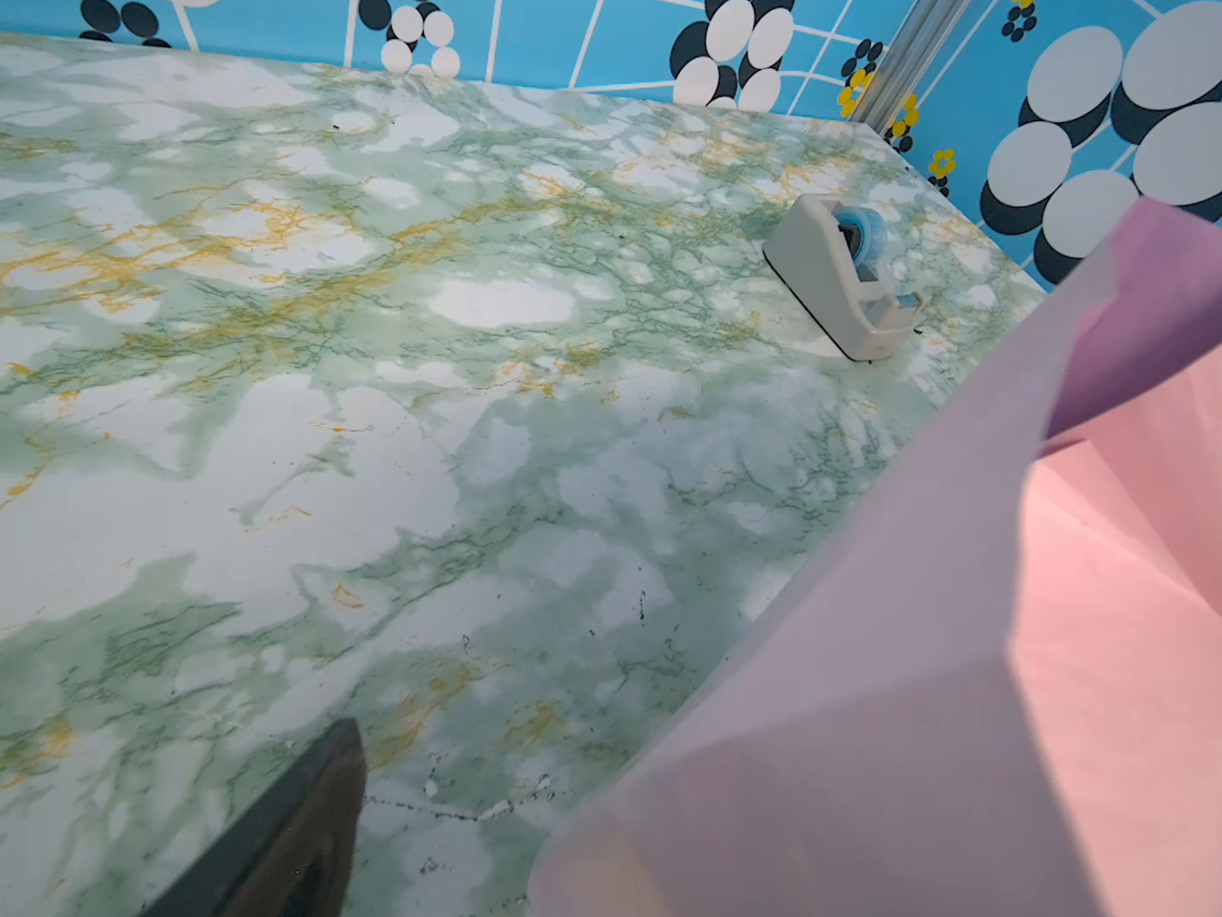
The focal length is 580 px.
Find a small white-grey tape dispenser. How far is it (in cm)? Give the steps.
Position in the image: (842, 288)
Endpoints: (793, 203), (904, 338)
Apparent size = sqrt((904 - 793)^2 + (338 - 203)^2) = 175 px
Real size: about 11.6 cm
Distance = focal length * real size / apparent size = 580 * 11.6 / 175 = 38.4 cm
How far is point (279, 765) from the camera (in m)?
0.18
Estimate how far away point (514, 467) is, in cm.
26.7
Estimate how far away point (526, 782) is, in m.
0.20
